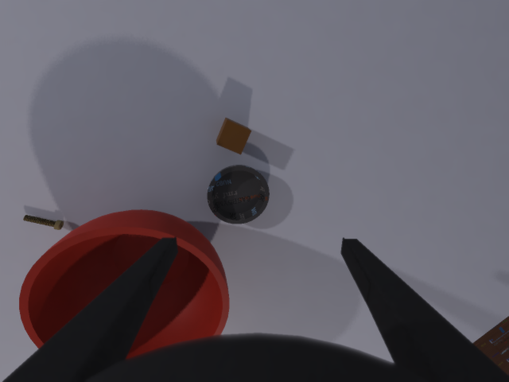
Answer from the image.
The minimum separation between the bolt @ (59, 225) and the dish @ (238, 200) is 11.8 centimetres.
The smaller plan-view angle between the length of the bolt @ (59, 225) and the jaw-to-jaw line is 21 degrees.
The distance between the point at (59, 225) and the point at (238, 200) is 14.5 centimetres.
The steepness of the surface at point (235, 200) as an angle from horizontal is 0 degrees.
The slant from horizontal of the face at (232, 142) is 0 degrees.
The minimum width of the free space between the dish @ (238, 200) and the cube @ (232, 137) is 1.1 centimetres.
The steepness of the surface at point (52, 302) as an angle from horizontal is 81 degrees.
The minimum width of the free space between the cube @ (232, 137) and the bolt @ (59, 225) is 14.1 centimetres.
